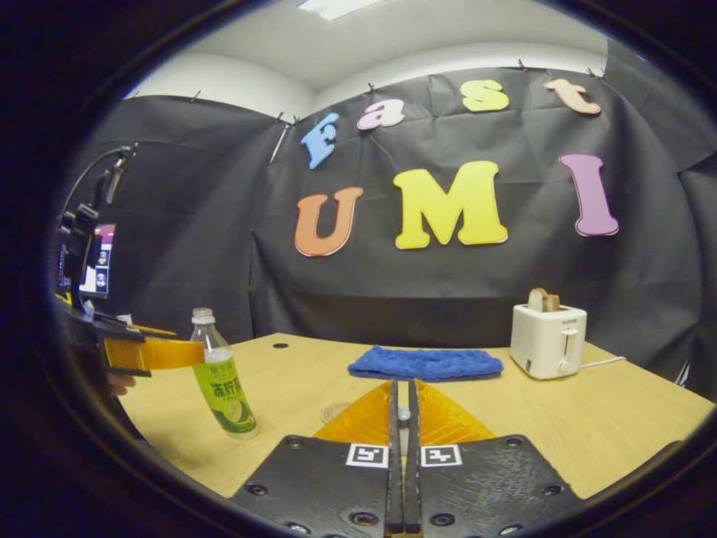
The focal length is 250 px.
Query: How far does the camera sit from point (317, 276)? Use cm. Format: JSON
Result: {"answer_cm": 88.2}
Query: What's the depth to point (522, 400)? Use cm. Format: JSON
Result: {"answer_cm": 27.2}
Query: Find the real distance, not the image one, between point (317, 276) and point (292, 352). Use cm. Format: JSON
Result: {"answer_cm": 33.3}
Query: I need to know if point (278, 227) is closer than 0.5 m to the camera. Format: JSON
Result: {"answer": false}
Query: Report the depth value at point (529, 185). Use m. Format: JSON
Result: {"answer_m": 0.525}
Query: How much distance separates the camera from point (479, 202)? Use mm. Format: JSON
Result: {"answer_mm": 612}
